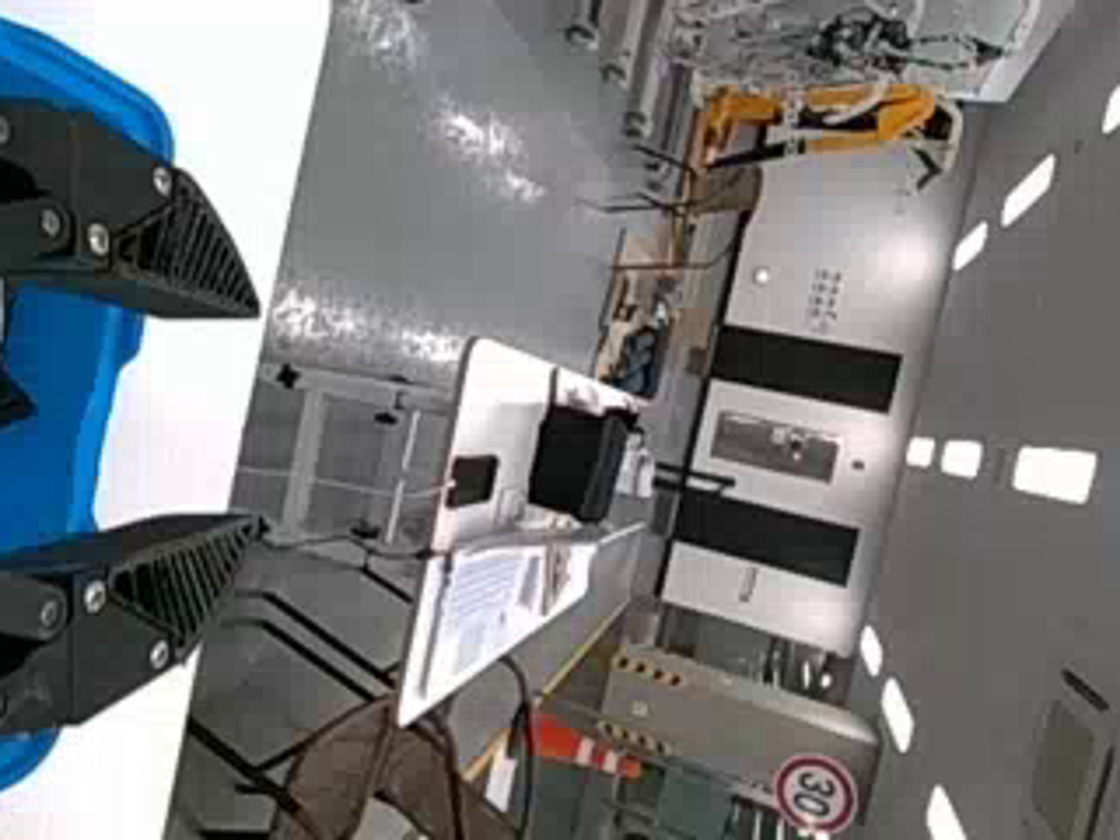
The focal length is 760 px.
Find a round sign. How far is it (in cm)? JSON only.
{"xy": [813, 782], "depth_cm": 427.8}
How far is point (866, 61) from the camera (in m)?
3.389
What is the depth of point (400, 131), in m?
2.088
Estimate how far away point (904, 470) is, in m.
8.899
